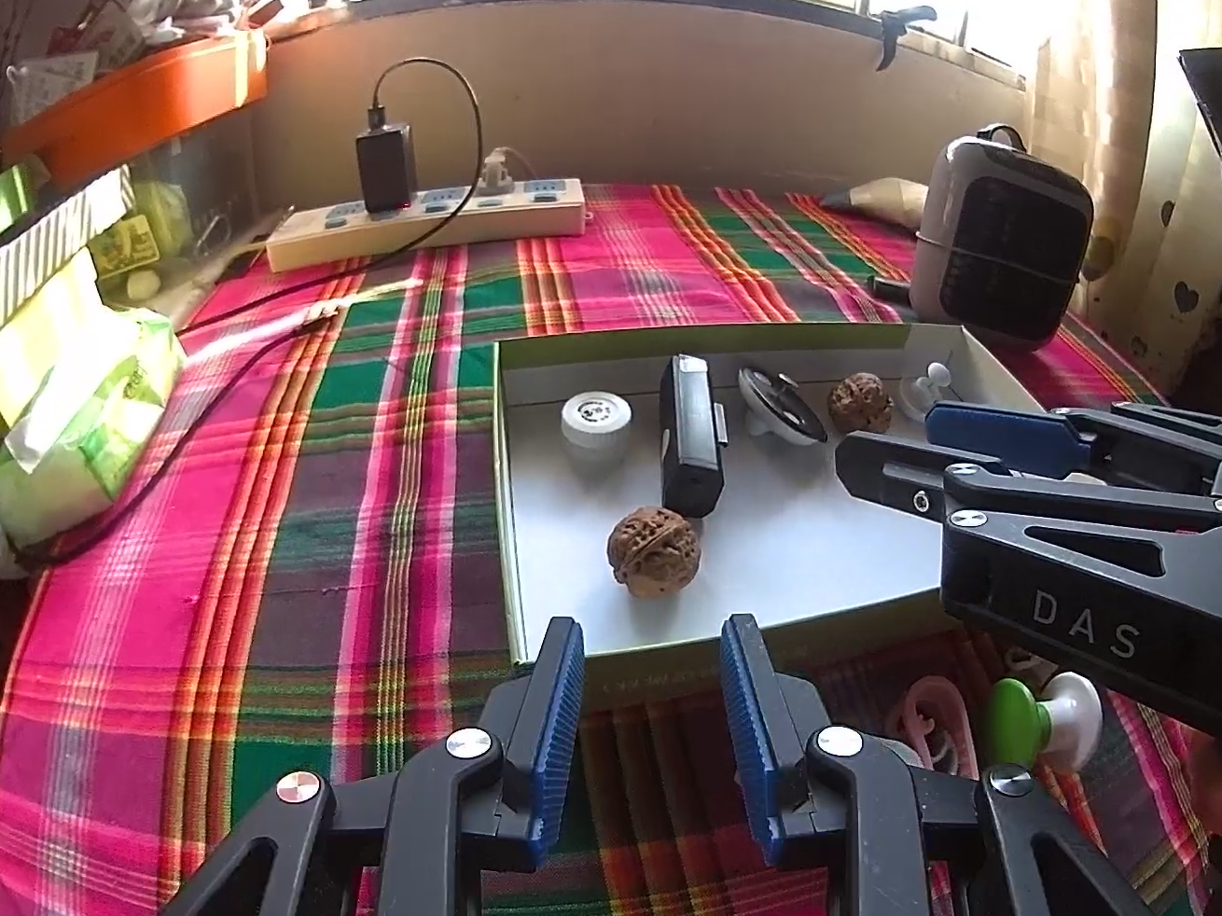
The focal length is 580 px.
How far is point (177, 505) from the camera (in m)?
0.193
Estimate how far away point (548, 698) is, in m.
0.088
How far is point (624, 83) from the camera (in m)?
0.479
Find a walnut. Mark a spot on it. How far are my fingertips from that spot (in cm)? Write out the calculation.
Where the fingertips would meet: at (648, 635), depth: about 13.1 cm
Walnut: at (651, 548), depth: about 16.8 cm
Forward = object depth - fingertip depth = 16.8 - 13.1 = 3.7 cm
Right of the fingertips: about 0.1 cm
Down from the fingertips: about -1.6 cm
Distance = sqrt(forward^2 + right^2 + down^2) = sqrt(3.7^2 + 0.1^2 + (-1.6)^2) = 4.0 cm
